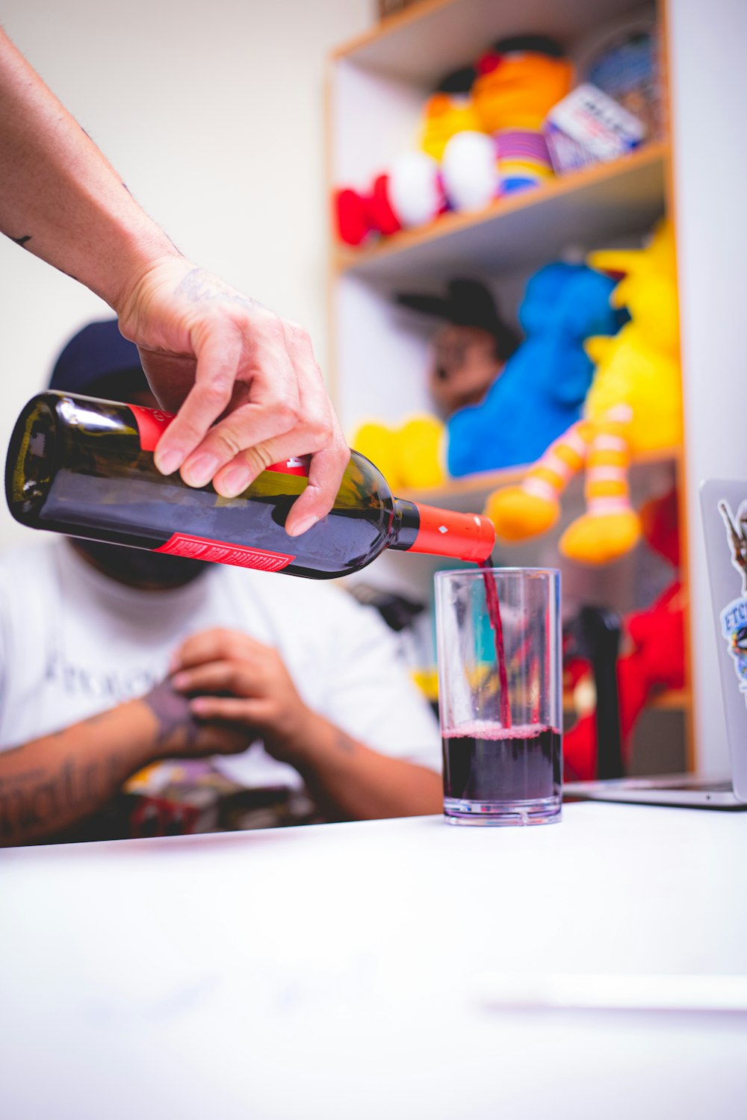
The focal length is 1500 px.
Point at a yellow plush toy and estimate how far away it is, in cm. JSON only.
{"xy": [609, 417], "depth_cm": 152.7}
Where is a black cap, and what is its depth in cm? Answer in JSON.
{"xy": [466, 310], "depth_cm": 182.0}
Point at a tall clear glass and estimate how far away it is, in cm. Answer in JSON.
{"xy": [500, 694], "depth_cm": 100.0}
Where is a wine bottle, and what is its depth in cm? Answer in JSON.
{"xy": [194, 523], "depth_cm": 90.5}
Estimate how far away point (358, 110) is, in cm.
189.6
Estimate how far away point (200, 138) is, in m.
1.775
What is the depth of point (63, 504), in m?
0.877
